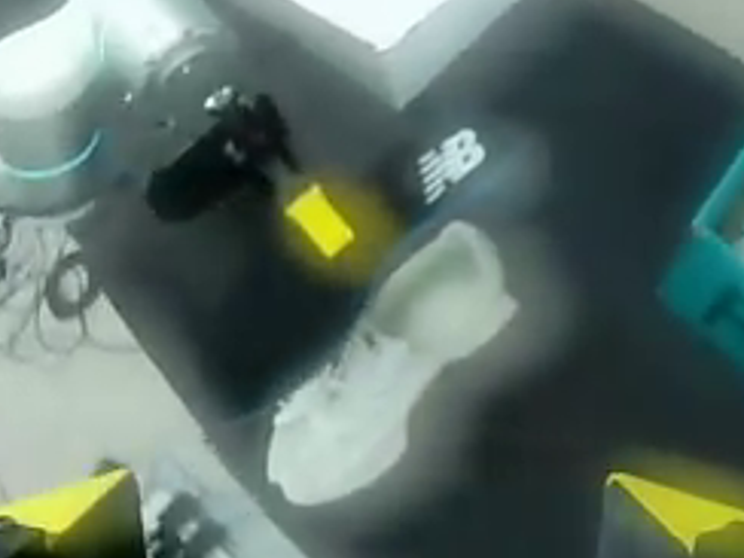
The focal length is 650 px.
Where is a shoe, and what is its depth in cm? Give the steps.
Pixel: (443, 303)
Opposite edges: (286, 498), (494, 250)
Apparent size = sqrt((494 - 286)^2 + (498 - 250)^2) = 324 px
Physical size ≈ 28.0 cm
Depth = focal length * physical size / apparent size = 650 * 28.0 / 324 = 56.2 cm
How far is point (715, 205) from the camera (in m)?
0.462
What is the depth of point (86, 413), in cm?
151.0
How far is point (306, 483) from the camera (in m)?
0.530
